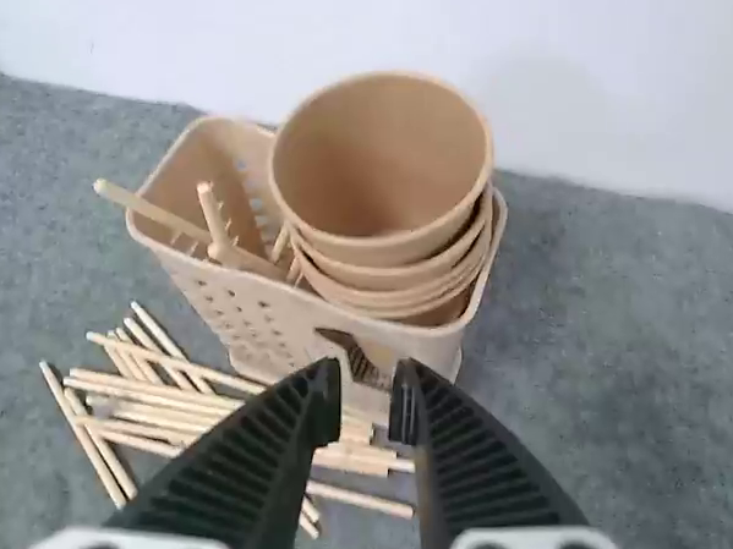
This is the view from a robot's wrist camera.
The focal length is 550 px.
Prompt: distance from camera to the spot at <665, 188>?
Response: Around 42.2 centimeters.

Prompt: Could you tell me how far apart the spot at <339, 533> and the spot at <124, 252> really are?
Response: Best guess: 25.6 centimeters.

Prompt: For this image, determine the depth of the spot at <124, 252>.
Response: Somewhere near 42.1 centimeters.

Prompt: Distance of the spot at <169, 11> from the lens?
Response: That's 41.4 centimeters.

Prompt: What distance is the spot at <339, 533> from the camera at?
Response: It's about 31.5 centimeters away.

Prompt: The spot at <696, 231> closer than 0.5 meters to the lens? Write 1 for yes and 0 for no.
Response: 1

